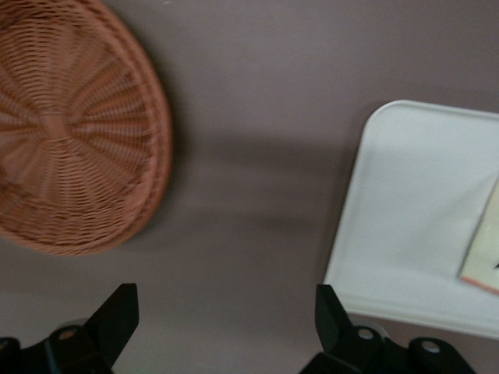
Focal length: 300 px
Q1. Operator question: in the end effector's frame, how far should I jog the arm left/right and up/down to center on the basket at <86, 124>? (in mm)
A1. left: 174 millimeters and up: 97 millimeters

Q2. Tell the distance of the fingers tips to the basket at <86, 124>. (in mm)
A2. 279 millimeters

